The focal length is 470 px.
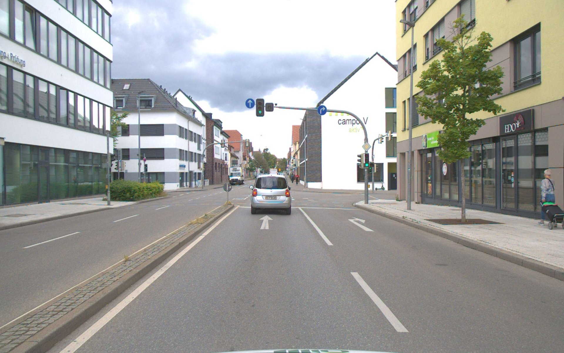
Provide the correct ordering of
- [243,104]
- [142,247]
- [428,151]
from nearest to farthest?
[142,247]
[428,151]
[243,104]

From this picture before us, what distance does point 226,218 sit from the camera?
16762 mm

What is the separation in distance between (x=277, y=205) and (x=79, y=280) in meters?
12.0

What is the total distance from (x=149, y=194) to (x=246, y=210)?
1840cm

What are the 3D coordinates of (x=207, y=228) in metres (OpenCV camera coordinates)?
(-2.25, 1.47, 13.45)

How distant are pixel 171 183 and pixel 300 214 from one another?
135ft

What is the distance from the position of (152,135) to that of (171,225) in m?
44.7

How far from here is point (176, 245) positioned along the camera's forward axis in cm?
959

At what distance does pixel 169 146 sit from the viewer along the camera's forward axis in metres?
57.4

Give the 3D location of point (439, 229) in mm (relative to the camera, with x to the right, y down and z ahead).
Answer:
(4265, 1472, 13243)

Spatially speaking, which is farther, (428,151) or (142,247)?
(428,151)

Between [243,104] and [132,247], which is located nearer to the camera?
[132,247]

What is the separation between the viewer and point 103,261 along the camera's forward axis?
852 centimetres

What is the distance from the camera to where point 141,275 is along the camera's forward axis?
23.0 feet

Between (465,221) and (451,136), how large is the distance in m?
2.66

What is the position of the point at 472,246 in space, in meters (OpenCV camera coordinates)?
(4.18, 1.55, 10.69)

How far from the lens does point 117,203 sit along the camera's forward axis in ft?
99.7

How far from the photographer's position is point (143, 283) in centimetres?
665

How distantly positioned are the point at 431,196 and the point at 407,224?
12450 millimetres

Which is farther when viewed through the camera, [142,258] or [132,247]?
[132,247]

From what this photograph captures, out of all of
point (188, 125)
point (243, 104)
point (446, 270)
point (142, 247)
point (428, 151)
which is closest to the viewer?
point (446, 270)

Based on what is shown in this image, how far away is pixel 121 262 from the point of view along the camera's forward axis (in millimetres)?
8211

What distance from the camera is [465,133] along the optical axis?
14.8m
